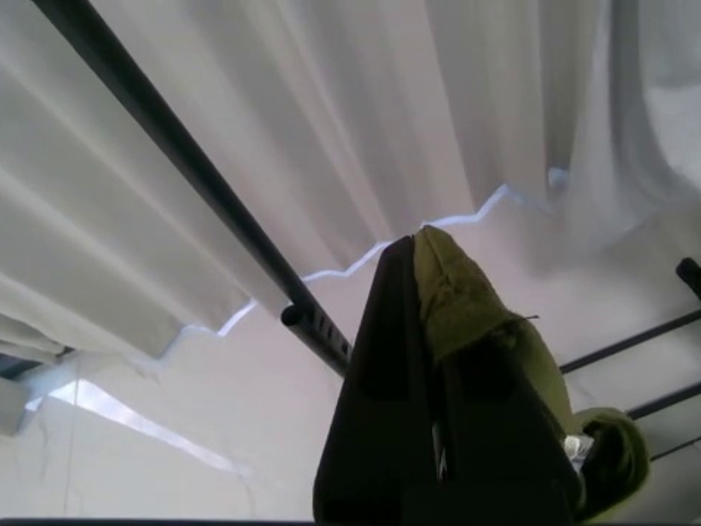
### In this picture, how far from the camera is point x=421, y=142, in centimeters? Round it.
114 cm

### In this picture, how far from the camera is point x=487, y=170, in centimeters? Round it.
125 cm

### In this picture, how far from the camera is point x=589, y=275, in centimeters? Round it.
116 cm

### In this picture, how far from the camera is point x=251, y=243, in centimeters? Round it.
39 cm

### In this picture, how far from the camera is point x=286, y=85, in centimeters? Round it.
93 cm

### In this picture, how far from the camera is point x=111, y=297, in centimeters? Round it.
127 cm

